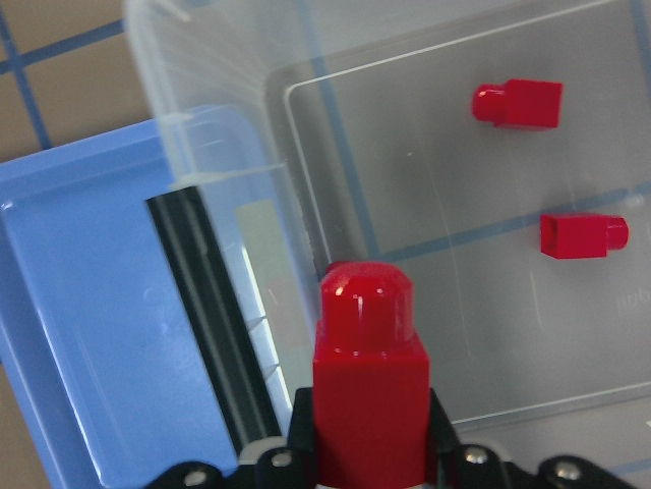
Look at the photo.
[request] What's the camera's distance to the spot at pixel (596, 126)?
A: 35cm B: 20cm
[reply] A
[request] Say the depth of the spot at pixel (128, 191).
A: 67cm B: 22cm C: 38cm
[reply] C
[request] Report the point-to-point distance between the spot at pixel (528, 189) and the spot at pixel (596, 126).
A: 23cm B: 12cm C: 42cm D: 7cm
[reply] D
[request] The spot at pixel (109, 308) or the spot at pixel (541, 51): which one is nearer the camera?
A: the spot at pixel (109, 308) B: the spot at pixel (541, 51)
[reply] B
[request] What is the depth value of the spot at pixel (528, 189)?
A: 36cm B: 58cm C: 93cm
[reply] A
